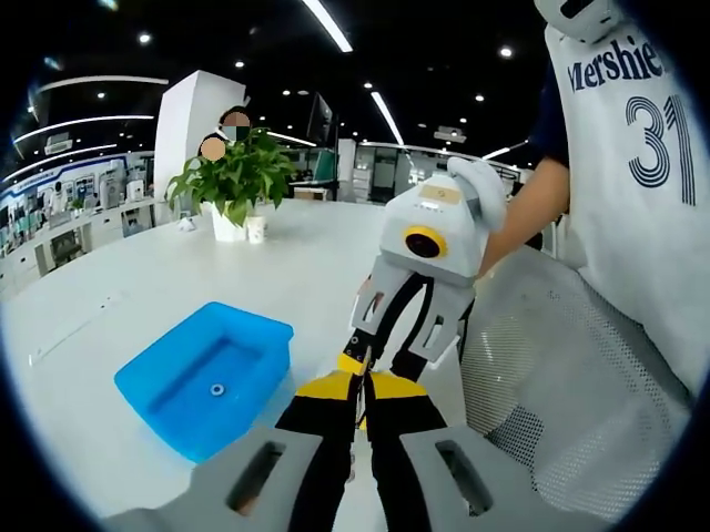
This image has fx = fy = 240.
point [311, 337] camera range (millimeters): 294
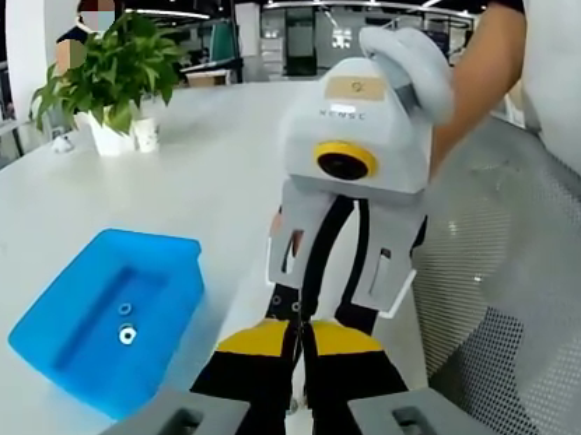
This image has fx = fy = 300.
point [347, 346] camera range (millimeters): 93
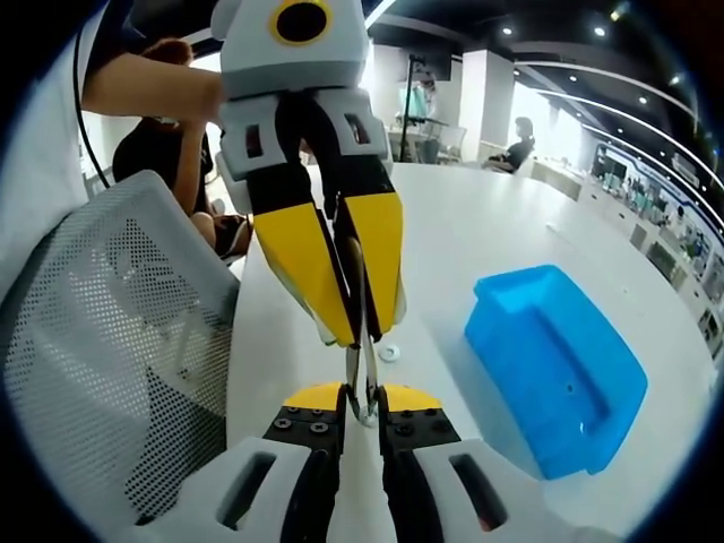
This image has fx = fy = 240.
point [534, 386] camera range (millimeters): 111
